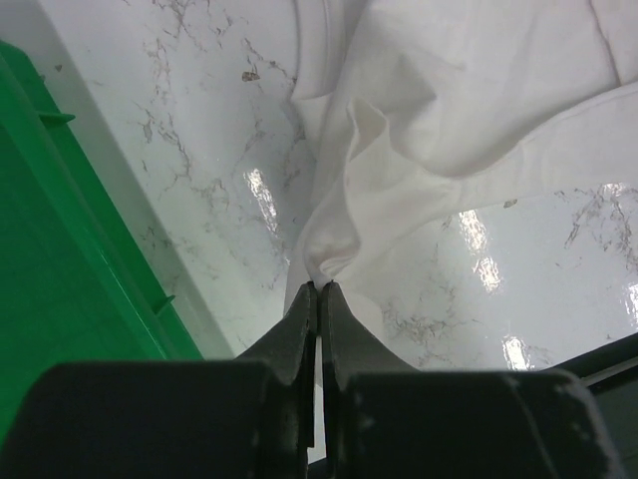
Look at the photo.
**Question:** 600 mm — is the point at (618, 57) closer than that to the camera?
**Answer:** Yes

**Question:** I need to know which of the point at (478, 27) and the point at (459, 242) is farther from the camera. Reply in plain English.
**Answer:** Out of the point at (478, 27) and the point at (459, 242), the one further from the camera is the point at (459, 242).

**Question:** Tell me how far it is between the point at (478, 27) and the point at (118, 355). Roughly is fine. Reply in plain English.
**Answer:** In the real scene, the point at (478, 27) and the point at (118, 355) are separated by 323 mm, point to point.

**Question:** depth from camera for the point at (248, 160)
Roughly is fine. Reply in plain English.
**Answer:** The point at (248, 160) has a depth from the camera of 250 mm.

